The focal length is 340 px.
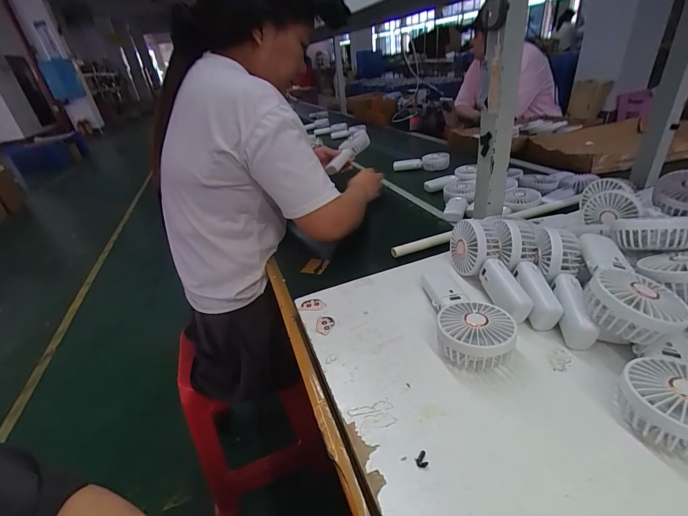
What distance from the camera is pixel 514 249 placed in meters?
0.485

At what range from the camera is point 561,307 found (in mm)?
407

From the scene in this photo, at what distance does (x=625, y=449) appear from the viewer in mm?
302

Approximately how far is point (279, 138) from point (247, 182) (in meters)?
0.113

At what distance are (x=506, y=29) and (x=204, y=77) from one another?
585 millimetres

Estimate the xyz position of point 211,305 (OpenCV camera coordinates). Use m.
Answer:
(-0.282, 0.102, 0.713)

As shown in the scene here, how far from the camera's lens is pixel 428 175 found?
3.874 feet

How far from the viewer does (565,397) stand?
13.77 inches

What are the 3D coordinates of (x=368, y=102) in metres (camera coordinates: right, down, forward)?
(0.161, -1.042, 2.246)

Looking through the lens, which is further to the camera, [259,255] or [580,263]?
[259,255]

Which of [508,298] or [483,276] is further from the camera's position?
[483,276]

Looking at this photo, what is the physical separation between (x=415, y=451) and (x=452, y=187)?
2.308ft

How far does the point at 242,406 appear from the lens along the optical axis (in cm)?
108.4

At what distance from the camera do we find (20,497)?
0.242 metres

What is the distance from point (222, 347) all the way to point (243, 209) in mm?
325

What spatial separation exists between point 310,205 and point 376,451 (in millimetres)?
409

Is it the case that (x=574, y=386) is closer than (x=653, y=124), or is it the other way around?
(x=574, y=386)

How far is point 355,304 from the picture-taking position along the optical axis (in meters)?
0.509

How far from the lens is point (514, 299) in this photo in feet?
1.402

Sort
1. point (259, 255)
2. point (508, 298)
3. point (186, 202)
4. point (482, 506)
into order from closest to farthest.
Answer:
point (482, 506)
point (508, 298)
point (186, 202)
point (259, 255)

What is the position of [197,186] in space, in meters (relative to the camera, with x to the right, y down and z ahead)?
(-0.272, -0.133, 0.624)

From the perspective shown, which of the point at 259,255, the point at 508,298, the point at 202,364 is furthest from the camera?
the point at 202,364

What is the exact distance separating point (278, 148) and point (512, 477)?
54.4 cm
